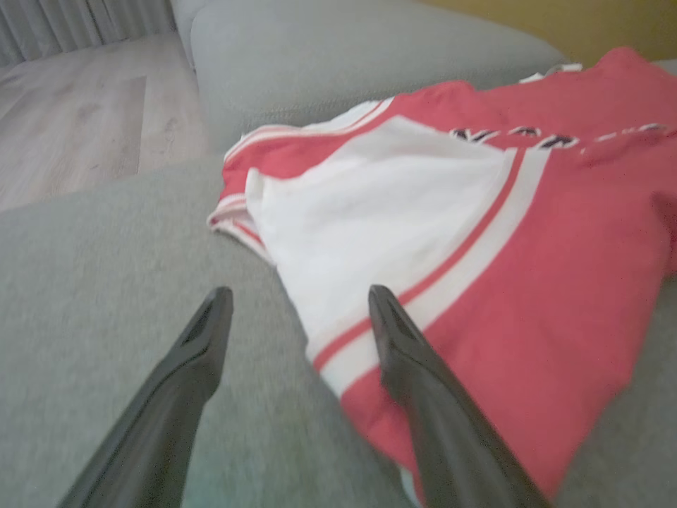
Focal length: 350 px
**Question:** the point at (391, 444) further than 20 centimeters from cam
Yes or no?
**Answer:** No

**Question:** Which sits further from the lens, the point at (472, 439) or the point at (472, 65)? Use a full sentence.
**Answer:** Checking the point at (472, 65) against the point at (472, 439), the farther from the camera turns out to be the point at (472, 65).

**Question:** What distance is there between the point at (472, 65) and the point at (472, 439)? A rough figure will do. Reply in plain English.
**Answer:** Straight-line distance, the point at (472, 65) to the point at (472, 439): 54 centimeters.

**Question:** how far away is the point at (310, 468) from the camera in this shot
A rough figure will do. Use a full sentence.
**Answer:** The z-distance from the camera to the point at (310, 468) is 9 centimeters.

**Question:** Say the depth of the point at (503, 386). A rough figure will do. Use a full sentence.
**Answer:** Relative to the camera, the point at (503, 386) sits at a depth of 10 centimeters.

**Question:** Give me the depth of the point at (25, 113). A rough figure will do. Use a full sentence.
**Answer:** The point at (25, 113) has a depth from the camera of 148 centimeters.

